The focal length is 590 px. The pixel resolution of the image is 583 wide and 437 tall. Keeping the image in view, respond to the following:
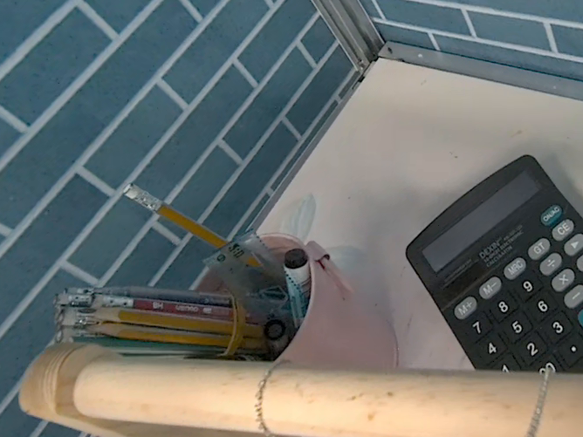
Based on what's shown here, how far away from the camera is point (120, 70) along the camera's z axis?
0.541m

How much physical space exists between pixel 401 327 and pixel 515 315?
3.89 inches

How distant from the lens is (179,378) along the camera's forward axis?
0.650ft

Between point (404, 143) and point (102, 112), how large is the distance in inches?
9.71

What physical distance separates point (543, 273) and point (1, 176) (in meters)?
0.399

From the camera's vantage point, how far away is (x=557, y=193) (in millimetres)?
396

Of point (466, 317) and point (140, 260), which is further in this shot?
point (140, 260)

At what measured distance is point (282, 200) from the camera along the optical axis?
1.940ft

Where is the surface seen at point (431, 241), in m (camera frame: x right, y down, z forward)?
(0.103, 0.017, 0.426)

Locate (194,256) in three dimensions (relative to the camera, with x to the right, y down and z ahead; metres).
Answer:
(-0.082, 0.033, 0.637)

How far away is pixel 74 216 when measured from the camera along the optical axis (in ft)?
1.830

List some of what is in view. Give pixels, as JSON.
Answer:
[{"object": "necklace", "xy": [533, 417]}]

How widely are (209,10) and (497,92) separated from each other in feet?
0.878

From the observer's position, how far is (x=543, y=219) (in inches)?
15.49

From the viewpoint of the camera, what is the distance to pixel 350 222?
53.0cm

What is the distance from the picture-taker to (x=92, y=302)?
35.1cm
